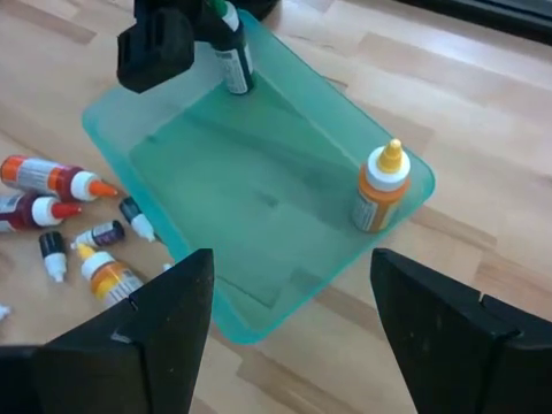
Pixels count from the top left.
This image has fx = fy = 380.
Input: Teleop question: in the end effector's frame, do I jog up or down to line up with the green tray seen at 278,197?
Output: For pointing at the green tray seen at 278,197, the required vertical shift in the gripper's frame is down.
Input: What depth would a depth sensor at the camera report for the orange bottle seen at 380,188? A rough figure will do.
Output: The estimated depth of the orange bottle seen at 380,188 from the camera is 248 mm.
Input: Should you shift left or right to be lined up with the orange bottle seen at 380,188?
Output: With the gripper as reference, the orange bottle seen at 380,188 sits to the right.
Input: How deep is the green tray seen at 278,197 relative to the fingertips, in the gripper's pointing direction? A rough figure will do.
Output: The fingertips would come level with the green tray seen at 278,197 after a forward move of 232 mm.
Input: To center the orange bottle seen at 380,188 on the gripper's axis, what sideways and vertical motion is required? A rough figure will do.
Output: The sideways and vertical offset from the gripper's axis to the orange bottle seen at 380,188 is 65 mm to the right and 20 mm down.
